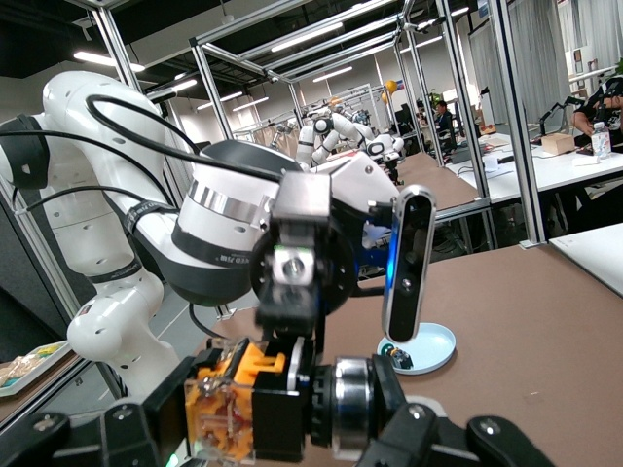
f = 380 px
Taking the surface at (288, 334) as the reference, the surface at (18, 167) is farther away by 35.5 centimeters.
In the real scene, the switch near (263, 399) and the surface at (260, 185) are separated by 21.1 centimeters, point to point.
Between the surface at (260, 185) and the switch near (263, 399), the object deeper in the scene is the surface at (260, 185).
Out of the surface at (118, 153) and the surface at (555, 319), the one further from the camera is the surface at (555, 319).
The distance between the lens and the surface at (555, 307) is 91.1 centimeters.
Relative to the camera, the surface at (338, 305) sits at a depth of 18.9 centimeters.
